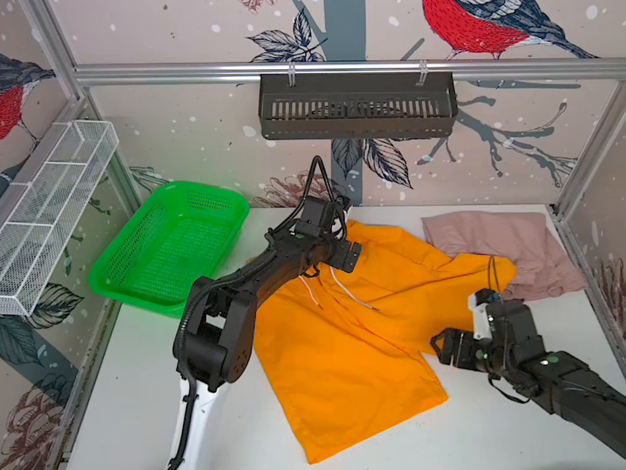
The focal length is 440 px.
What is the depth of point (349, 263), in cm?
94.8
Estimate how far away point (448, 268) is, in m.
1.049
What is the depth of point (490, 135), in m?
1.102
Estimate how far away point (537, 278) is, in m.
1.048
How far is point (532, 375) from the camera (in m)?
0.618
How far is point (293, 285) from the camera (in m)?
1.059
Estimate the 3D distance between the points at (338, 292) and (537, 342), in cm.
46.5
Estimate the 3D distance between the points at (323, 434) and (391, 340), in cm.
24.4
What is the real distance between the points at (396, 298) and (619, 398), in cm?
51.7
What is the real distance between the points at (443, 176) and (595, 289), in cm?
47.5
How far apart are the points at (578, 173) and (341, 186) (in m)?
0.617
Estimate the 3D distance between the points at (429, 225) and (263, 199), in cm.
46.2
